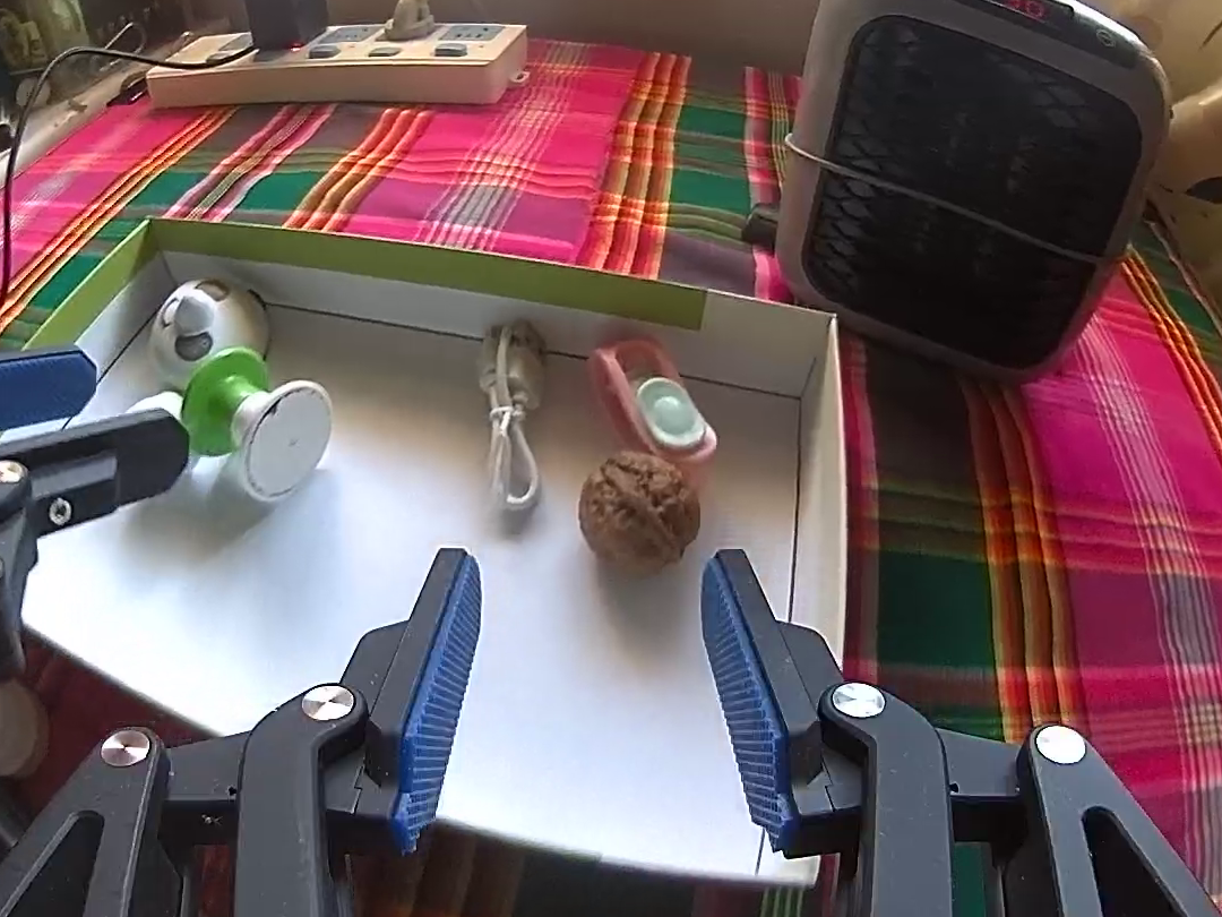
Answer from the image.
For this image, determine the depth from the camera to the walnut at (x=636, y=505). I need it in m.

It's about 0.156 meters away.

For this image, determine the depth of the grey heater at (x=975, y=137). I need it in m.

It's about 0.165 meters away.

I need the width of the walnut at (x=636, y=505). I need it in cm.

Approximately 2.9 centimeters.

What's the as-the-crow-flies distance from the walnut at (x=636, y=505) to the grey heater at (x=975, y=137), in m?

0.140 meters or so.

